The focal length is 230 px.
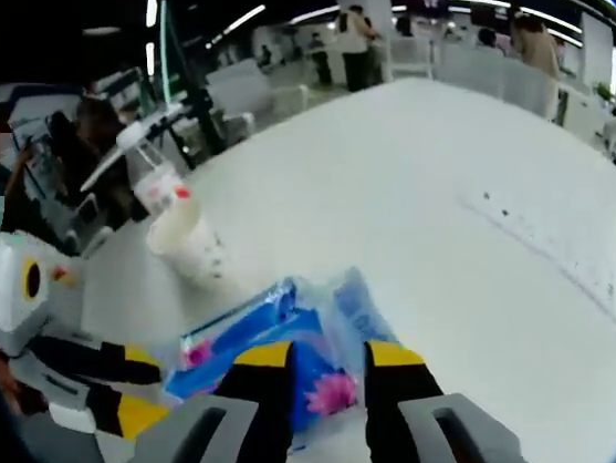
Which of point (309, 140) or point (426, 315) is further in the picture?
point (309, 140)

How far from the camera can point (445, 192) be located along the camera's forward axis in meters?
0.251

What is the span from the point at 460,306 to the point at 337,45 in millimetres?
3545

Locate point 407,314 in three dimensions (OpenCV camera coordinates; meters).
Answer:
(0.080, 0.066, 0.169)

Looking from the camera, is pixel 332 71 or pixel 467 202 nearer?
pixel 467 202

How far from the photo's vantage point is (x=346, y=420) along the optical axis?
12.3cm

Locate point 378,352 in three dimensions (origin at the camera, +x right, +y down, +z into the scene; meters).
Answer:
(0.026, 0.045, 0.076)

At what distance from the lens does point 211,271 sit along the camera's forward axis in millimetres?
208

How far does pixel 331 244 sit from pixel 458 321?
0.470 ft

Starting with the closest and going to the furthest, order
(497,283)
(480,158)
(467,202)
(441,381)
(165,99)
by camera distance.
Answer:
(441,381)
(497,283)
(467,202)
(480,158)
(165,99)

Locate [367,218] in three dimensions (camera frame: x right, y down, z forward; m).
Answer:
(0.065, -0.014, 0.251)

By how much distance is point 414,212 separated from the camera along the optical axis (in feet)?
0.792

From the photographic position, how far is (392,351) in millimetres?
76

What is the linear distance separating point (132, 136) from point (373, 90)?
26.60 inches

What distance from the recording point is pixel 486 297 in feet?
0.507

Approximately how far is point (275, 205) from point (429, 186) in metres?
0.200

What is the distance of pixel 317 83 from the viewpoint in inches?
127.59

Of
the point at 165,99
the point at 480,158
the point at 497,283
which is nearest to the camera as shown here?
the point at 497,283

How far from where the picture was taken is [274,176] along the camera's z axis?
356 millimetres

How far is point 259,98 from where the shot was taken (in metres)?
1.493

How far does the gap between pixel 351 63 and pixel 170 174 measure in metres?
3.390

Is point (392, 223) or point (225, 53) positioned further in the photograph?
point (225, 53)
